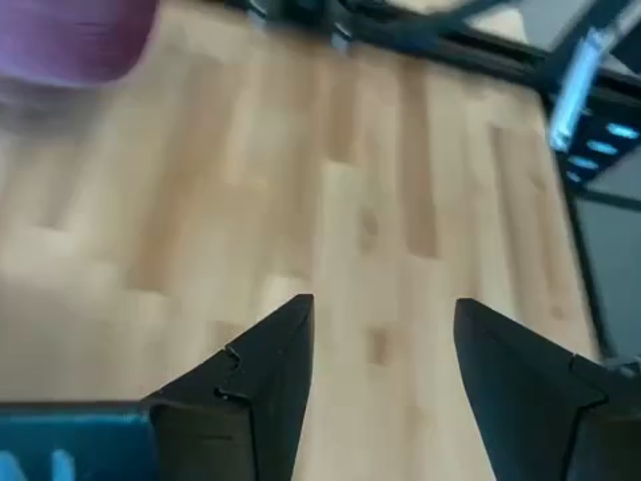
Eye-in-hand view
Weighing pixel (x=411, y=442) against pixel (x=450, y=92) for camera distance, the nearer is pixel (x=411, y=442).
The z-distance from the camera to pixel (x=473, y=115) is 582 mm.
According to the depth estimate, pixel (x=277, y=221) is 444 mm from the camera.
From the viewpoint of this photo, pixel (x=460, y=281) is 457 mm away.
